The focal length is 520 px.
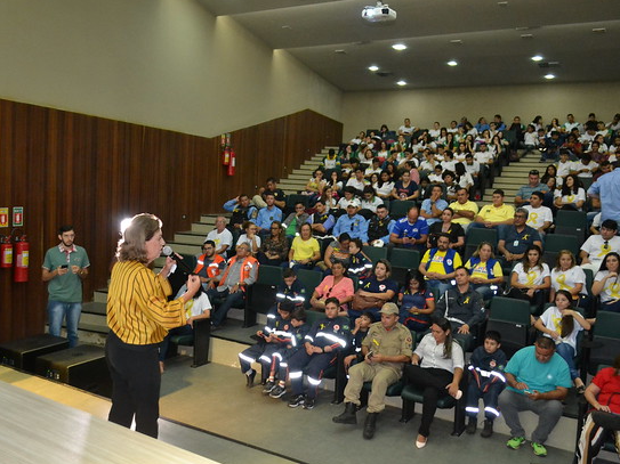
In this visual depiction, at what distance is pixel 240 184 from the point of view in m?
10.8

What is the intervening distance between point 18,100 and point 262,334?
3991 mm

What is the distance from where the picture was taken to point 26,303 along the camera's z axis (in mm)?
6235

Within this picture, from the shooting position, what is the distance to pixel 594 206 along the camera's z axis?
7.38 metres

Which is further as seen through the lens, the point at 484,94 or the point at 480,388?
the point at 484,94

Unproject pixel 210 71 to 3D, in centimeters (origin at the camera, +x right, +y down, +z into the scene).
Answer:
(-184, -299, 966)

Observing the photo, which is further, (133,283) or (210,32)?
(210,32)

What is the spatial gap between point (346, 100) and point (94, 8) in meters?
10.7

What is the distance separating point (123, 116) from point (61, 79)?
114 centimetres

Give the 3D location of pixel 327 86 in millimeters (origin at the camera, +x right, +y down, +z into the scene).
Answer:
(509, -4342, 15471)

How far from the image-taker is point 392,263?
22.4ft

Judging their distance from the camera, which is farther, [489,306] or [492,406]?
[489,306]

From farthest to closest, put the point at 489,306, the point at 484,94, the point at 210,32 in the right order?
the point at 484,94 → the point at 210,32 → the point at 489,306

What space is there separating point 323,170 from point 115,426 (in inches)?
390

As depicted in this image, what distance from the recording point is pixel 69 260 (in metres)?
5.73

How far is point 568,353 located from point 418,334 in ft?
4.48

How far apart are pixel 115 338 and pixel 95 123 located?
5615mm

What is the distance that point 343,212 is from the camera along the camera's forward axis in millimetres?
8209

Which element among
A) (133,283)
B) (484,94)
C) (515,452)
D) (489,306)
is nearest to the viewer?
(133,283)

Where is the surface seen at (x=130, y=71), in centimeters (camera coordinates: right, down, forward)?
(-268, -241, 778)

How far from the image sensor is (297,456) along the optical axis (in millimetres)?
3949

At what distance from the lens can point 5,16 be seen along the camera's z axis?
591 cm

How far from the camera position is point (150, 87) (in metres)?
8.19
